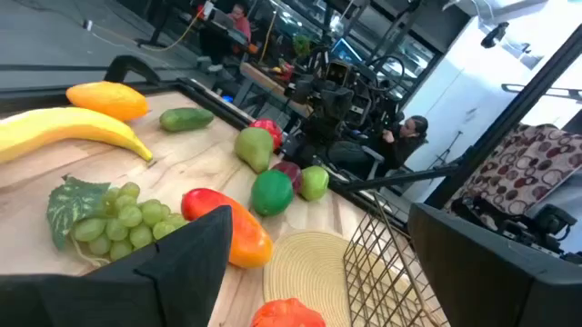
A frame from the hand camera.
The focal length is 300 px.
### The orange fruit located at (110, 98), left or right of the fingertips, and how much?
10.8 inches to the left

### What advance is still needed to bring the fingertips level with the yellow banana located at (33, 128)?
7.6 inches

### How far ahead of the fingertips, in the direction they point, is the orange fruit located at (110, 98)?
12.9 inches

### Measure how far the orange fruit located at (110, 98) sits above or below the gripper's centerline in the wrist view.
0.2 inches up

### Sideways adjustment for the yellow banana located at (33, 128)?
10.9 inches to the left

